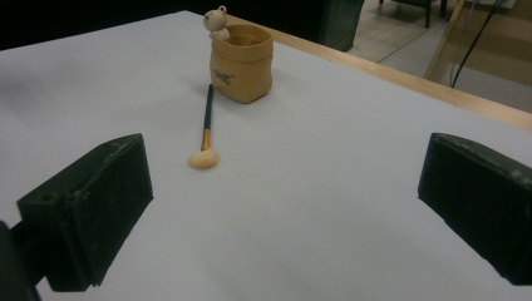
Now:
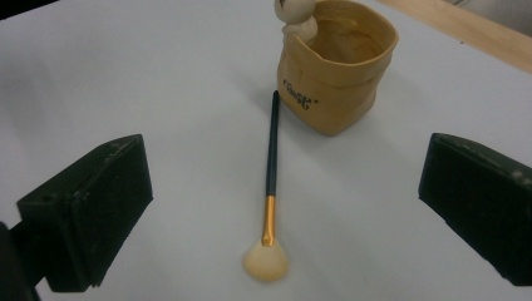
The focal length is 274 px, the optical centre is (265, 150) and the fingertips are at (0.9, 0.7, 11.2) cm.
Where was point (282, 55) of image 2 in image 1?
[211, 55]
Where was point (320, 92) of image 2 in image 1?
[234, 68]
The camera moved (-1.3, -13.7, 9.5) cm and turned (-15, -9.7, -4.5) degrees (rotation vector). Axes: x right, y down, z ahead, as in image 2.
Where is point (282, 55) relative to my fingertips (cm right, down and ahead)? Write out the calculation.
In image 1: (211, 55)
Lens distortion: small
Corrected for the turn = (211, 55) rotated by (15, 9.7, 4.5) degrees = (266, -36)
Shift in y = -36 - 55 = -91 px
Pixels from centre = -36 - 150 = -186 px
Depth = (focal length * move down - pixels from centre * move ahead) / shift = (274 * (-13.7) - (-186) * 9.5) / (-91) = (-3753.8 - (-1767)) / (-91) = -1986.8 / (-91) = 21.8 cm
Right of the camera = (x - centre x) * depth / focal length = (282 - 265) * 21.8 / 274 = 1.4 cm
Down from the camera = (y - centre y) * depth / focal length = (55 - 150) * 21.8 / 274 = -7.6 cm
Offset = (right, down, depth) - fingertips = (1.4, -7.6, 21.8) - (0.9, 0.7, 11.2) = (0.5, -8.3, 10.6) cm
Between the fingers? no
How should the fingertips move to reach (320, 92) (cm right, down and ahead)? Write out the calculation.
In image 1: (234, 68)
Lens distortion: small
Corrected for the turn = (234, 68) rotated by (15, 9.7, 4.5) degrees = (290, -19)
Shift in y = -19 - 92 = -111 px
Pixels from centre = -19 - 150 = -169 px
Depth = (focal length * move down - pixels from centre * move ahead) / shift = (274 * (-13.7) - (-169) * 9.5) / (-111) = (-3753.8 - (-1605.5)) / (-111) = -2148.3 / (-111) = 19.4 cm
Right of the camera = (x - centre x) * depth / focal length = (320 - 265) * 19.4 / 274 = 3.9 cm
Down from the camera = (y - centre y) * depth / focal length = (92 - 150) * 19.4 / 274 = -4.1 cm
Offset = (right, down, depth) - fingertips = (3.9, -4.1, 19.4) - (0.9, 0.7, 11.2) = (3.0, -4.8, 8.2) cm
Between the fingers? no
